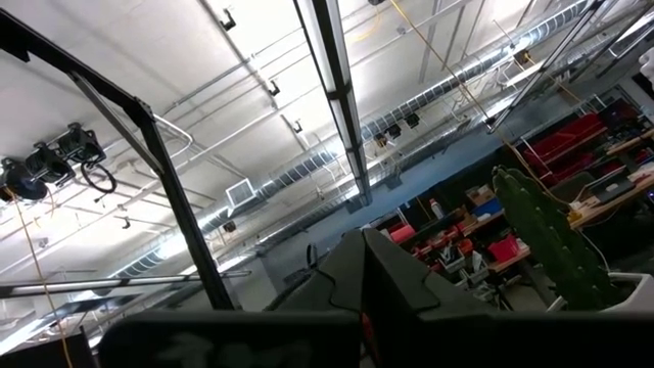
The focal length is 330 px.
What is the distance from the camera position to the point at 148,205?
3.570 meters

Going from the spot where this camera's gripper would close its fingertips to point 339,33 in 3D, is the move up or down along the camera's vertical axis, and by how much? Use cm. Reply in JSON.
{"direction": "up", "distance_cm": 85.4}

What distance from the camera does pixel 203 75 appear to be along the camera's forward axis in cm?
253.7

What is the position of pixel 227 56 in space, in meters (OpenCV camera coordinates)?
(-0.761, -0.971, 2.492)

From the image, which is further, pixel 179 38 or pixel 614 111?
pixel 614 111

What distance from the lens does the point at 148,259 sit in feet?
13.066

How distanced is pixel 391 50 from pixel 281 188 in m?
1.957

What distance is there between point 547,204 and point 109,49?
7.989 ft

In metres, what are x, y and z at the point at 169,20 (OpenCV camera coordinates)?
(-0.990, -1.023, 2.046)

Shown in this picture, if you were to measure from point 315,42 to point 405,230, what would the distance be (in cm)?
141.9

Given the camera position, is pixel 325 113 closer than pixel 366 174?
Yes

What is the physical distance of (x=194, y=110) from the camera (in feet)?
9.182

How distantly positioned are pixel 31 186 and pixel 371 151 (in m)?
3.577

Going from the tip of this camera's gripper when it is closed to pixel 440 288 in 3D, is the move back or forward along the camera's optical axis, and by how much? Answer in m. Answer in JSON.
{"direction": "back", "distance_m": 0.043}

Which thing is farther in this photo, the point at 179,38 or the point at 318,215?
the point at 318,215

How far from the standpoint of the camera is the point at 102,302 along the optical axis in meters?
3.721

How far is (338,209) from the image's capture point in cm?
509.4

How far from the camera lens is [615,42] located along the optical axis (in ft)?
14.044

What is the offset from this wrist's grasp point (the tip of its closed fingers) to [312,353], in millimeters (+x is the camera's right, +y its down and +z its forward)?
(-12, 0, -74)

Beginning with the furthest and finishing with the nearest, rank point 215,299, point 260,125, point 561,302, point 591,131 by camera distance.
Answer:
point 591,131, point 260,125, point 215,299, point 561,302

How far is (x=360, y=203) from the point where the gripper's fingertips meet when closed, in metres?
4.957

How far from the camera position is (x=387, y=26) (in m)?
2.985

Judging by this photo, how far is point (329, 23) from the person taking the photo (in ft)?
5.551

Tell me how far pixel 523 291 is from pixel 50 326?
4.812m

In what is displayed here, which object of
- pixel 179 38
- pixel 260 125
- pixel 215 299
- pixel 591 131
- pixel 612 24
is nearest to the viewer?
pixel 215 299

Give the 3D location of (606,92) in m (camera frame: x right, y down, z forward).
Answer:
(3.708, -1.238, 4.376)

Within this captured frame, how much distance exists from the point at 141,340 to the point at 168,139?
3231 mm
